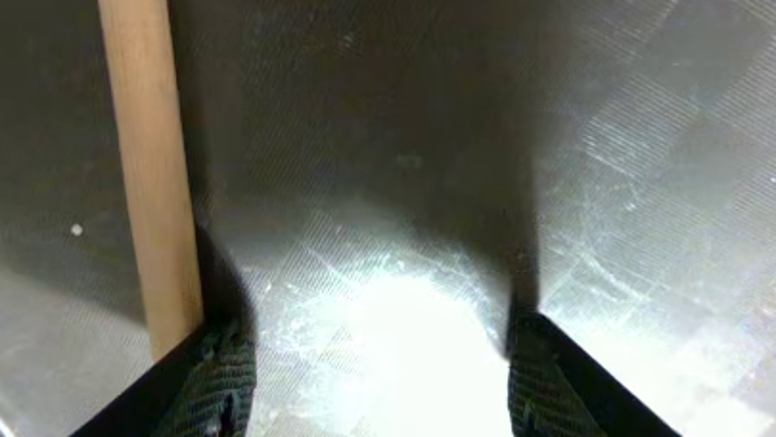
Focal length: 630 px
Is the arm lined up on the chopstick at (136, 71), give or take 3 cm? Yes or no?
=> no
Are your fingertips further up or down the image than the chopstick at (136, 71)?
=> down
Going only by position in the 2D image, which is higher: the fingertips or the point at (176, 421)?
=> the fingertips
